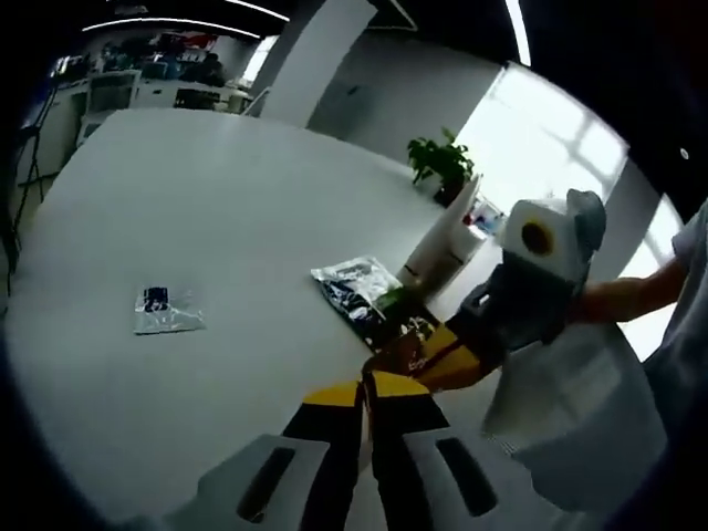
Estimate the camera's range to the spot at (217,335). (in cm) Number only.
14.9
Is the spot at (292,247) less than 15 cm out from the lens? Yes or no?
No.
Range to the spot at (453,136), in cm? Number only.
100.6
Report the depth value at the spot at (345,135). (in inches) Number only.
116.6
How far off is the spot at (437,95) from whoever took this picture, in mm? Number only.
2144
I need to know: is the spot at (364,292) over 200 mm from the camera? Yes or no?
Yes.
